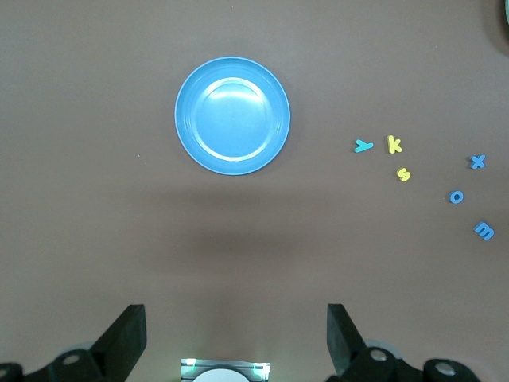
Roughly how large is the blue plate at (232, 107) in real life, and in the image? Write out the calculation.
Real size ≈ 19.9 cm
Opposite edges: (232, 56), (232, 174)
Size in pixels = 174 − 56 = 118 px
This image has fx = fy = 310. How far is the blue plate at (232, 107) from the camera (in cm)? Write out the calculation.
Distance = focal length × real size ÷ size in pixels = 310 × 19.9 ÷ 118 = 52.3 cm
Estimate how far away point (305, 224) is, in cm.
60.3
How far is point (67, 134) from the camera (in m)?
0.553
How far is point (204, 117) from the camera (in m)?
0.543
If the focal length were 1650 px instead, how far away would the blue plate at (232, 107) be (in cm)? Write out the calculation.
Distance = focal length × real size ÷ size in pixels = 1650 × 19.9 ÷ 118 = 278.3 cm
